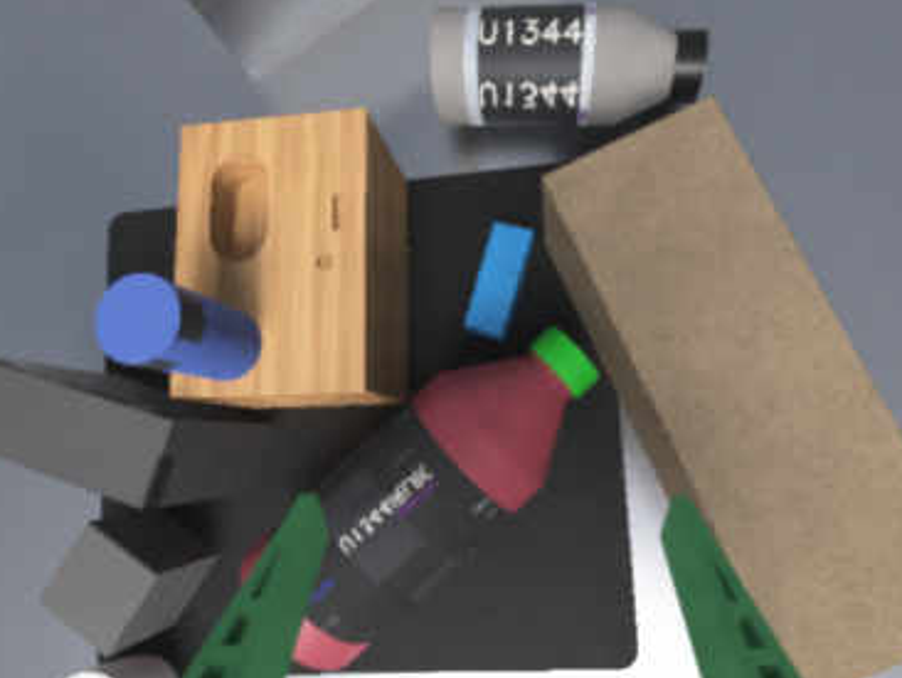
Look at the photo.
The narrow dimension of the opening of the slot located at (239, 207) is 3 cm.
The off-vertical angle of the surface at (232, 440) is 0 deg.
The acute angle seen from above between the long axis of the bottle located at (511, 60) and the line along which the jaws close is 4 deg.
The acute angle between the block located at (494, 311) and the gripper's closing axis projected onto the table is 74 deg.
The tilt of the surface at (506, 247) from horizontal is 0 deg.
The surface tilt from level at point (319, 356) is 0 deg.
